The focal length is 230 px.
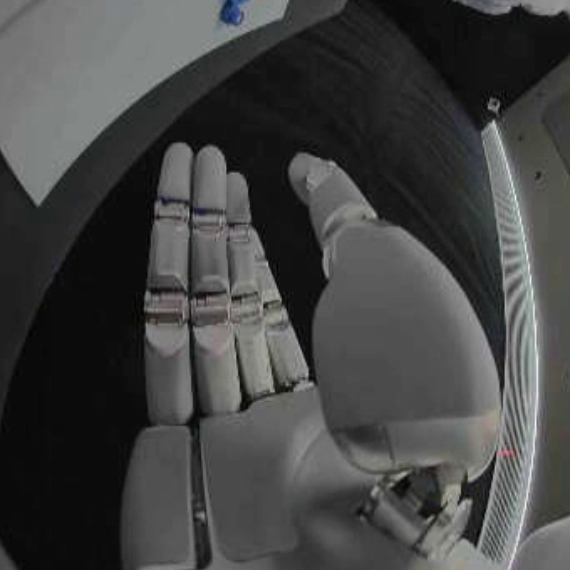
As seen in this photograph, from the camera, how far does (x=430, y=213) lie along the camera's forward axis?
3.042 ft

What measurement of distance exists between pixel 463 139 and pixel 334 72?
135.4cm

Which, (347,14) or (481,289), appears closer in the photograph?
(481,289)

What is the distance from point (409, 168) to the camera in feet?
3.145

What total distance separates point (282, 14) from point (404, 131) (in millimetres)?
1104

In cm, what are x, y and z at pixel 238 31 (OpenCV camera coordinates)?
(-6.7, -25.3, 20.7)

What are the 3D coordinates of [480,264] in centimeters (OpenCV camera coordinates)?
(114.9, -7.3, 100.3)

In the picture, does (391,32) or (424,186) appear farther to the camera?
(391,32)

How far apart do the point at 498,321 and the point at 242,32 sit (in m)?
1.609

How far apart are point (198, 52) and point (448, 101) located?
7.993 feet

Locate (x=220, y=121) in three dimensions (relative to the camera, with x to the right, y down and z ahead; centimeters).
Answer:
(-22.7, -43.0, 65.6)

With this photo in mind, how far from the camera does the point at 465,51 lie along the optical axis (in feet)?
4.384

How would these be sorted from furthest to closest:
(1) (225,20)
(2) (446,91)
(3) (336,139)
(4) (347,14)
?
(2) (446,91), (4) (347,14), (3) (336,139), (1) (225,20)

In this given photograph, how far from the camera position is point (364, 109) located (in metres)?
0.957

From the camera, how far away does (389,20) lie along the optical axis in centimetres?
155.0

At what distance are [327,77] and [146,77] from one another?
3.611 feet

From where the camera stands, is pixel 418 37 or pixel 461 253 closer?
pixel 461 253

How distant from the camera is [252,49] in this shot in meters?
0.279

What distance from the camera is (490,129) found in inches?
63.79

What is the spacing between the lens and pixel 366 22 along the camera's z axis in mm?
1304

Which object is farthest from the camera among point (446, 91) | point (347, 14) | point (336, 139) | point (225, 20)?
point (446, 91)

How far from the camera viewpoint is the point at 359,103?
0.959 metres

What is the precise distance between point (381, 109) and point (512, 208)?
51.85 inches
